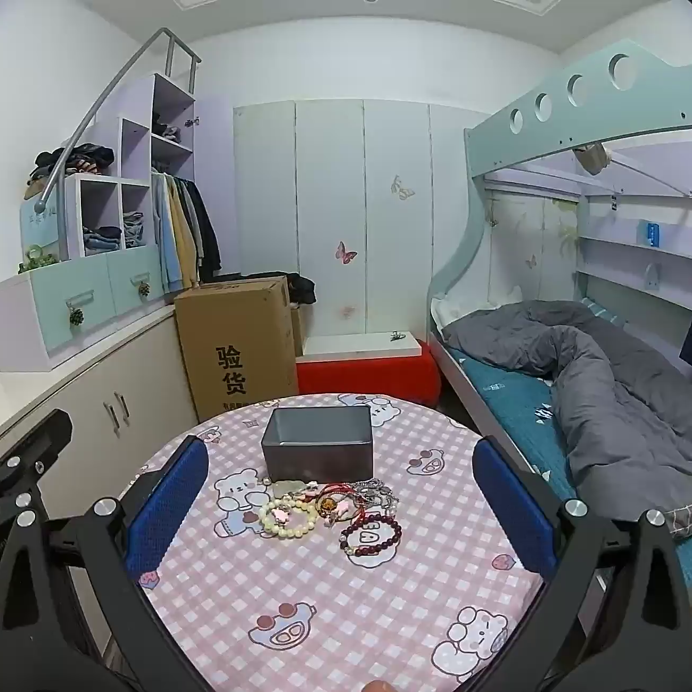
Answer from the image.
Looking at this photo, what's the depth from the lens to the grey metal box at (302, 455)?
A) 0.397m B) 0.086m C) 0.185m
A)
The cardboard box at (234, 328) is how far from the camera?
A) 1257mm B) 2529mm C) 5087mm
A)
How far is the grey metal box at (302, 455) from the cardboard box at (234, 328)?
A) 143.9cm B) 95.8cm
B)
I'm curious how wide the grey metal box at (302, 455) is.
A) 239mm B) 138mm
B)
